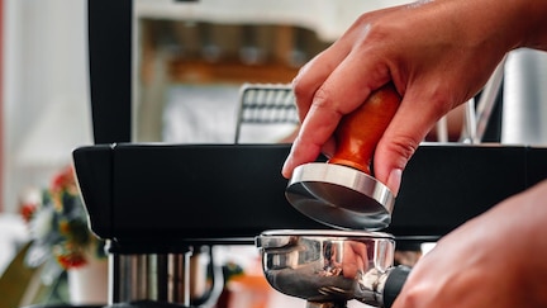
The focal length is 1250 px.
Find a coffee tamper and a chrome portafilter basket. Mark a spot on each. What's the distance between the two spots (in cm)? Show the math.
Coffee tamper: pixel (350, 171), depth ≈ 64.0 cm
Chrome portafilter basket: pixel (334, 283), depth ≈ 63.7 cm
Offset across the image ≈ 5.7 cm
Depth offset = 64.0 - 63.7 = 0.3 cm
Total distance = √(offset across the image² + depth offset²) = √(5.7² + 0.3²) = 5.7 cm
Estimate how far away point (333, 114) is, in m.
0.67
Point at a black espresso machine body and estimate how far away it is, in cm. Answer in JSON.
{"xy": [260, 200], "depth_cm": 81.6}
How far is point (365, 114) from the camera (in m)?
0.68
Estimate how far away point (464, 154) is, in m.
0.81
